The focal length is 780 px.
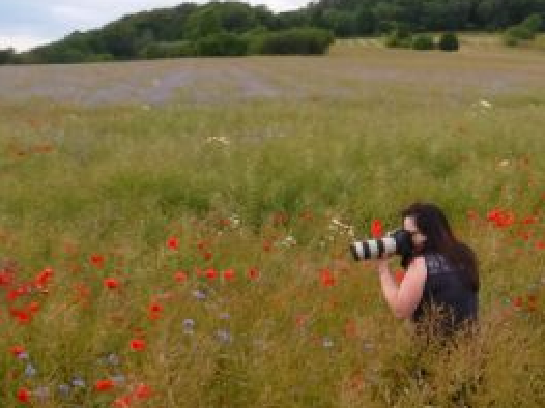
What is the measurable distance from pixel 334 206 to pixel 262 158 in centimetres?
147

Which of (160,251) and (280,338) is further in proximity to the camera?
(160,251)

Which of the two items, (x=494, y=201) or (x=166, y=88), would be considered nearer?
(x=494, y=201)

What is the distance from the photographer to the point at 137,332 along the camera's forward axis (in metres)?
4.18

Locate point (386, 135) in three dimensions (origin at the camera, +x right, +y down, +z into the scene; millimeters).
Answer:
(1547, -928, 10554)

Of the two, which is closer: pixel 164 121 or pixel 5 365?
pixel 5 365

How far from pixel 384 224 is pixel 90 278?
3.05 m

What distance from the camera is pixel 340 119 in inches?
545

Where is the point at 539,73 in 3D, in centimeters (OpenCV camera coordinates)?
(1236, -610, 3528)

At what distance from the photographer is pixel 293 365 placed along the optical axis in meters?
3.85

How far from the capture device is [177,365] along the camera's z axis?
3.73 m

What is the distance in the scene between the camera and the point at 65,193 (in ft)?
25.6

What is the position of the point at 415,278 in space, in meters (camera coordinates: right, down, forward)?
(0.76, 0.40, 4.10)

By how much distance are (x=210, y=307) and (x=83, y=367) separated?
79cm

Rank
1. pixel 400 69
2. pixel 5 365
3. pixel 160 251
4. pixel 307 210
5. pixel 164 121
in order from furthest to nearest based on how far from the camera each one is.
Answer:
1. pixel 400 69
2. pixel 164 121
3. pixel 307 210
4. pixel 160 251
5. pixel 5 365

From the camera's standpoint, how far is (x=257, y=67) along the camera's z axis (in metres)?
35.0

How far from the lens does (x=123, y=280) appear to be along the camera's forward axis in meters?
5.15

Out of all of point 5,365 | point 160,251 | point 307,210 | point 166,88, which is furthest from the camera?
point 166,88

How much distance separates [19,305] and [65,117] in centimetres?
1055

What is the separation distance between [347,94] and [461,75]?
1168cm

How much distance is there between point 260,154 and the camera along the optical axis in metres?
9.04

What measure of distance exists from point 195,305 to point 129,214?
3.03 meters

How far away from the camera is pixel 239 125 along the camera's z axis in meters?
13.4
